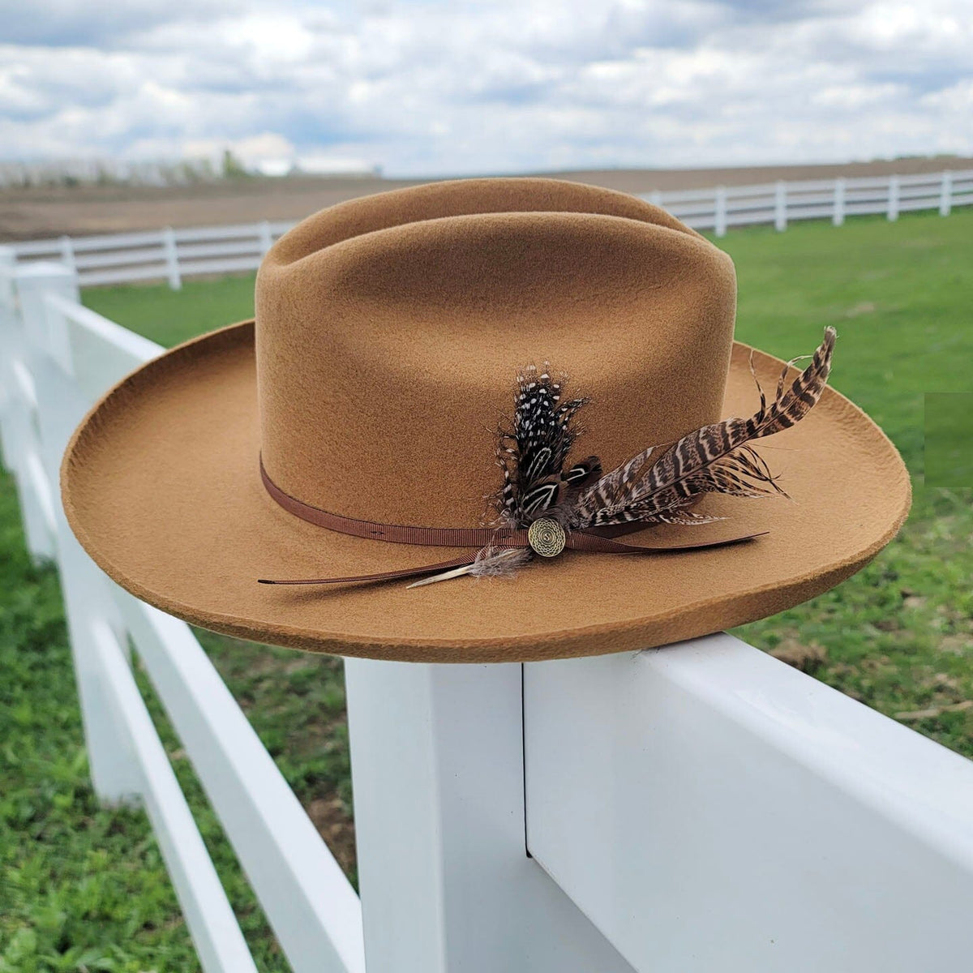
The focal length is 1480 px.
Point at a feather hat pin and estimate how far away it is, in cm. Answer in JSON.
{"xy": [637, 476], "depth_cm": 58.8}
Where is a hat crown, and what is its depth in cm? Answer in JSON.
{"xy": [462, 339], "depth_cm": 61.4}
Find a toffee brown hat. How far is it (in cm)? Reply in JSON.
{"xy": [423, 436], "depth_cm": 60.1}
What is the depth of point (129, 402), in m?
0.79
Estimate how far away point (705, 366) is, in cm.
61.0
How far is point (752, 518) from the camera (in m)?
0.62
